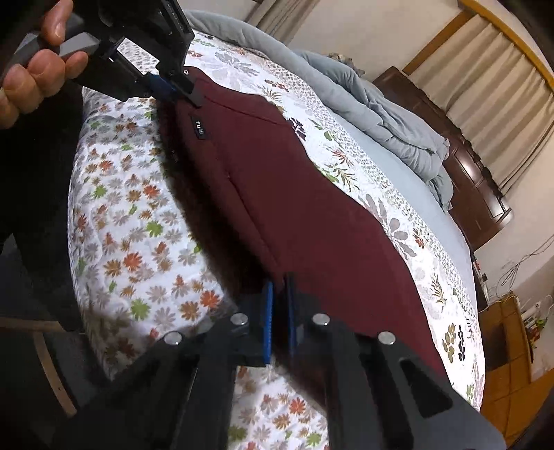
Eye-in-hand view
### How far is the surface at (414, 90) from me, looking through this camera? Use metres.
1.424

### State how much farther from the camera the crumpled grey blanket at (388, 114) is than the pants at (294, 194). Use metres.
0.719

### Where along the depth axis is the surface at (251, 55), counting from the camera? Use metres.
0.584

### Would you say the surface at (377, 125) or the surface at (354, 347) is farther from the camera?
surface at (377, 125)

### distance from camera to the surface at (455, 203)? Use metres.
1.388

